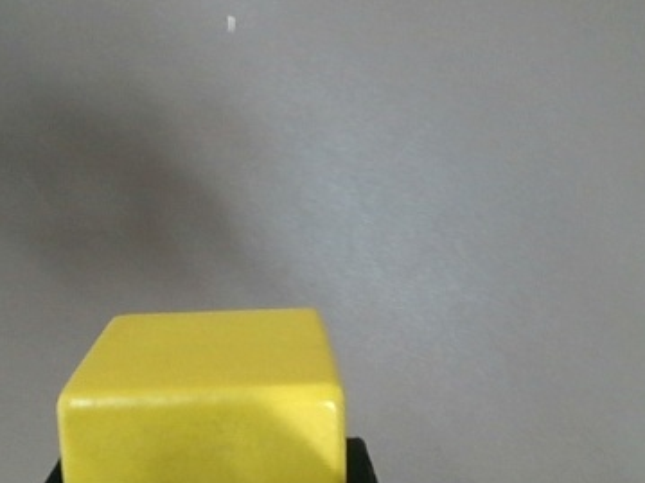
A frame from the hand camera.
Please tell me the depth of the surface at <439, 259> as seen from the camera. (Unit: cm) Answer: Looks like 30.1 centimeters.
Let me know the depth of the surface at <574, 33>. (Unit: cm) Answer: It's roughly 29.6 centimeters from the lens.
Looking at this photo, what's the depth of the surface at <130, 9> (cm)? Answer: Estimated at 26.9 centimeters.
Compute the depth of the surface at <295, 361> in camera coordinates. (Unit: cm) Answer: It's 13.1 centimeters away.
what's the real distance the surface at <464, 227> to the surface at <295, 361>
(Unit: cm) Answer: Roughly 18.4 centimeters in a straight line.
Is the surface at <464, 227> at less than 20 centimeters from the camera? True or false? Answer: False.
